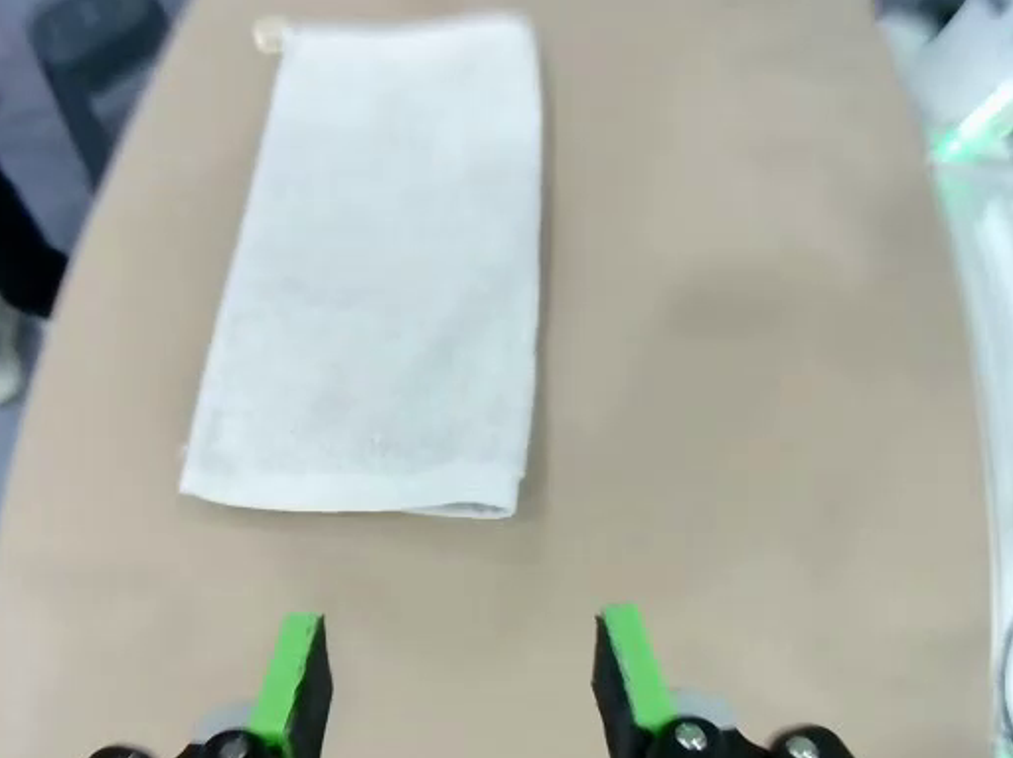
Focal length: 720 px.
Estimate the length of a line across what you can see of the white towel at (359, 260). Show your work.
Real size ≈ 18.0 cm
Endpoints: (233, 255), (537, 268)
Size in the image = √((537 − 233)² + (268 − 255)²) = 304 px
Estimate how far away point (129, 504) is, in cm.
36.0
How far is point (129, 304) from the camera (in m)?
0.394
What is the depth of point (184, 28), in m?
0.468
